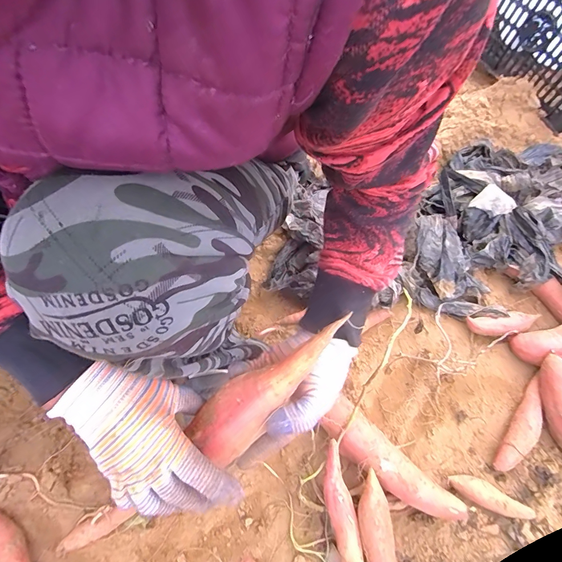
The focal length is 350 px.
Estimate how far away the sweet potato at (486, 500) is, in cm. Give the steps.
Endpoints: (450, 475), (530, 519)
Physical size ≈ 12.7 cm
Size in the image = sqrt((530 - 450)^2 + (519 - 475)^2) = 91 px
Depth = focal length * physical size / size in the image = 350 * 12.7 / 91 = 48.8 cm
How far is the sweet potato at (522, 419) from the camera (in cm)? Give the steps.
Endpoints: (537, 375), (495, 470)
Physical size ≈ 16.0 cm
Size in the image = sqrt((537 - 495)^2 + (470 - 375)^2) = 104 px
Depth = focal length * physical size / size in the image = 350 * 16.0 / 104 = 53.8 cm
